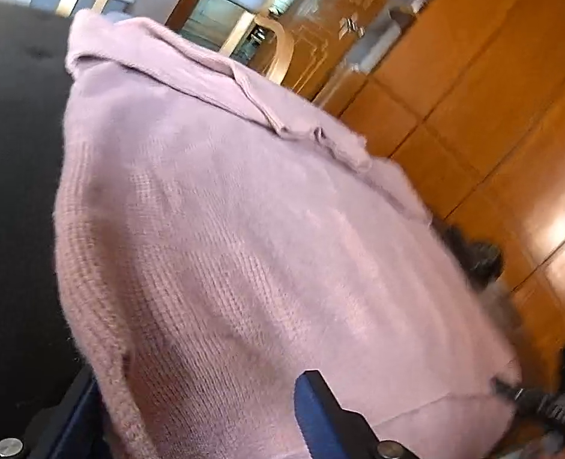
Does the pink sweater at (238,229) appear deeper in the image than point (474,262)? No
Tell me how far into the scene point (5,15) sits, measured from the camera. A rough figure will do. Roughly 29 centimetres from the viewpoint.
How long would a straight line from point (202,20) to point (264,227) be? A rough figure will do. Around 321 centimetres, point to point.
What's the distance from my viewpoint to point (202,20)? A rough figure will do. It's 281 centimetres away.
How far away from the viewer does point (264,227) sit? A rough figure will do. I'd say 24 centimetres.
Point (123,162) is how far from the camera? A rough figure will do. The depth is 20 centimetres.
